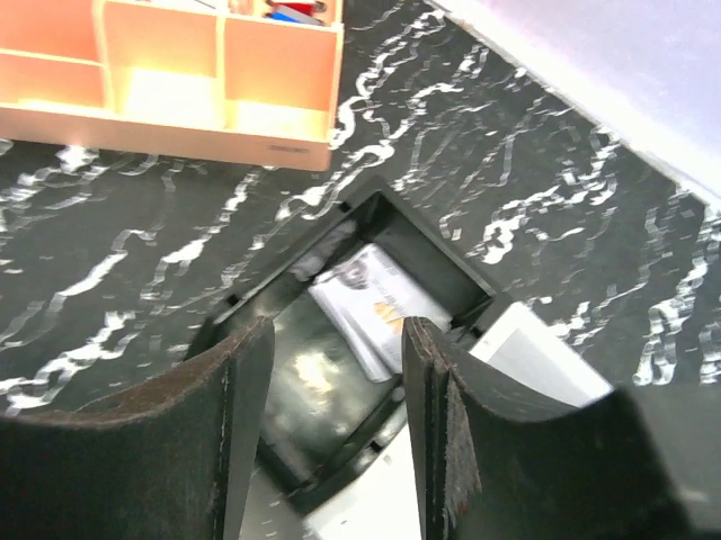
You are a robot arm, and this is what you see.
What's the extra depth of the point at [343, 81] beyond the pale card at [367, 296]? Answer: 7.8 cm
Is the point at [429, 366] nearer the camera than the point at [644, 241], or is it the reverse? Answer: The point at [429, 366]
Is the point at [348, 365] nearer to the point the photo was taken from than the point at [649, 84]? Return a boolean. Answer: True
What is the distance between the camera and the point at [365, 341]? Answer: 32.1 cm
